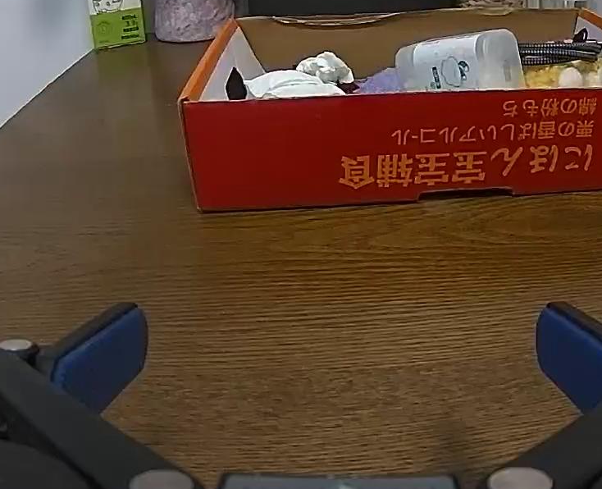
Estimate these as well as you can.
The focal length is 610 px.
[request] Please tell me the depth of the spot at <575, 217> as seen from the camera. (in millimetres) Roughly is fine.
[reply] Close to 339 mm.
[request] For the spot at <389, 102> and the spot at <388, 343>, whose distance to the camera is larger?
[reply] The spot at <389, 102> lies farther out.
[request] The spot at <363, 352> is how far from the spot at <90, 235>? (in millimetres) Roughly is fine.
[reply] About 194 mm apart.
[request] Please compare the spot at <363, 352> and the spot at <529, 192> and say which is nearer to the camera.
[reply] The spot at <363, 352> is closer to the camera.
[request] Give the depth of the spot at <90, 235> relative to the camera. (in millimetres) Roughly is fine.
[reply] I'd say 367 mm.
